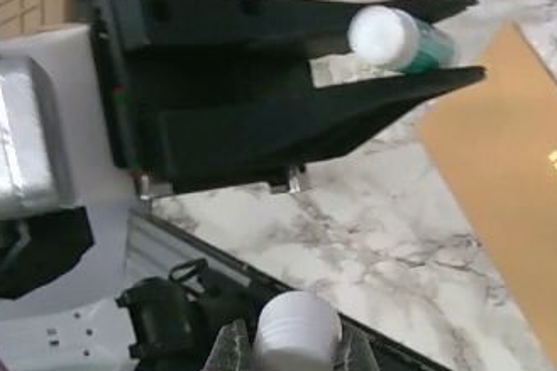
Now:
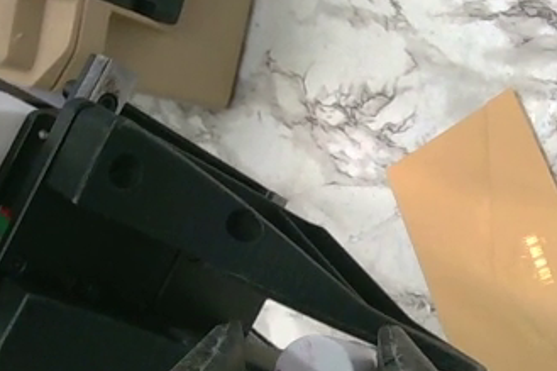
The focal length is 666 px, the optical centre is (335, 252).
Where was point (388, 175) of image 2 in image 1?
[416, 131]
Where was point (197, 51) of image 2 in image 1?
hidden
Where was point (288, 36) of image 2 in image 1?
hidden
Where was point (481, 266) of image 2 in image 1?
[514, 192]
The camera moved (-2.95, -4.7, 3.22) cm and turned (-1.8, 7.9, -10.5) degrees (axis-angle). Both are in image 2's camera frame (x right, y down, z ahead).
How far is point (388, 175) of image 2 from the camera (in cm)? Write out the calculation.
In image 1: (416, 131)
Lens distortion: small
With the camera's turn undone = (416, 131) rotated by (1.8, -7.9, 10.5) degrees = (347, 119)
Disparity in y = 119 - 175 = -56 px
Pixels from centre = 119 - 252 = -133 px
Depth = (focal length · move down - pixels from centre · move ahead) / disparity = (666 · (-4.7) - (-133) · 3.22) / (-56) = (-3130.2 - (-428.26)) / (-56) = -2701.94 / (-56) = 48.2 cm
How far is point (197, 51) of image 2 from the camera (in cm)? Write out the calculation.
In image 1: hidden, so can't triangulate
Depth by eye ≈ 54.9 cm
